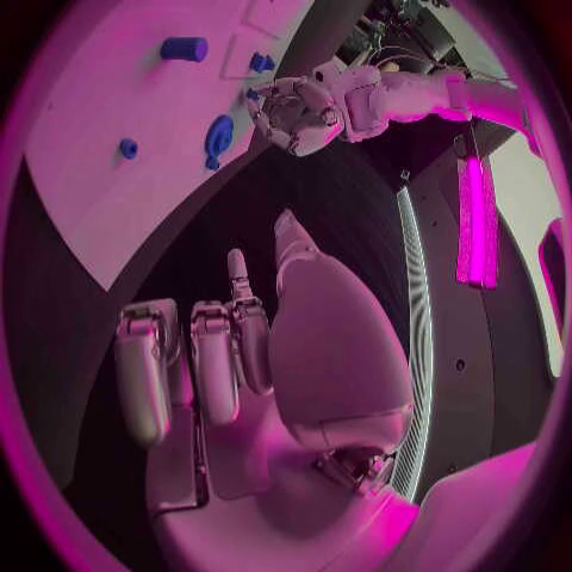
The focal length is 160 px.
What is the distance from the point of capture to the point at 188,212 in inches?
11.44

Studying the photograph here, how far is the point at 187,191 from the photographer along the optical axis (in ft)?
0.763

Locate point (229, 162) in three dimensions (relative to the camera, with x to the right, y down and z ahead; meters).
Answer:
(-0.126, -0.234, 0.328)

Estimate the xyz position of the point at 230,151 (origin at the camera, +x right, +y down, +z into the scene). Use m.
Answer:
(-0.111, -0.229, 0.289)

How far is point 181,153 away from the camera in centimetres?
16.4

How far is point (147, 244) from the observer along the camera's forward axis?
20.7 centimetres

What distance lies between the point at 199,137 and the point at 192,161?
1.30 inches

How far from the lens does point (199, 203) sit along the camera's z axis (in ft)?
1.025

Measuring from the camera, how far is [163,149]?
131 mm

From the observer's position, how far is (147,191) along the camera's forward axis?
0.143 meters

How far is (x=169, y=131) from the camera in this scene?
0.122m

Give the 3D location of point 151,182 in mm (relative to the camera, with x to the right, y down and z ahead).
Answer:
(-160, -101, 143)

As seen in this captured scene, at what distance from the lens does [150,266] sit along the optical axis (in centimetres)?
24.6
